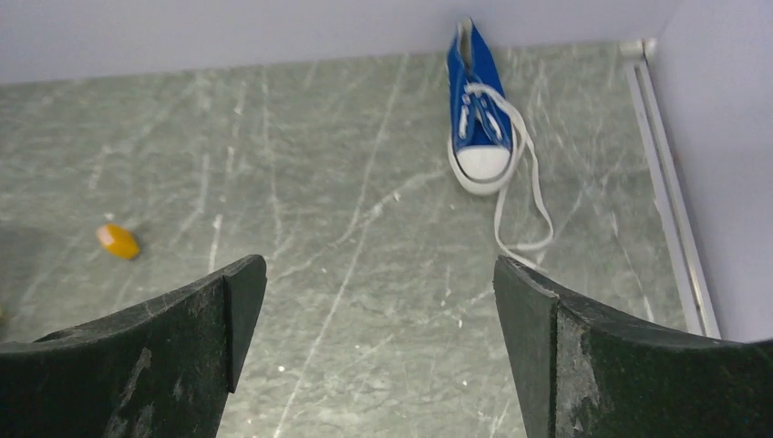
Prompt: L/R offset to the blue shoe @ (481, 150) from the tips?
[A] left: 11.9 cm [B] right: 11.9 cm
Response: [B] right: 11.9 cm

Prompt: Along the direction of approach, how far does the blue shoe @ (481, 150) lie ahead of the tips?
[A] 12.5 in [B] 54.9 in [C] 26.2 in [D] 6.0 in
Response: [A] 12.5 in

